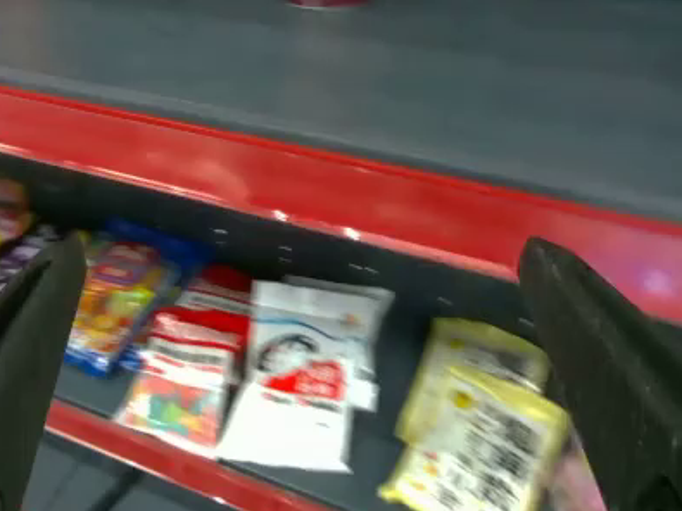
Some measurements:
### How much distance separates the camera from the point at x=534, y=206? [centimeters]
26.8cm

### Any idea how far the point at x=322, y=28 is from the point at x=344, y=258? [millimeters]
379mm

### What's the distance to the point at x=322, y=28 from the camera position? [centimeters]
41.7cm

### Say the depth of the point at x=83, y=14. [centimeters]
41.5cm

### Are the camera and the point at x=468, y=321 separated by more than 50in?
no

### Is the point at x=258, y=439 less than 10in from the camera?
no

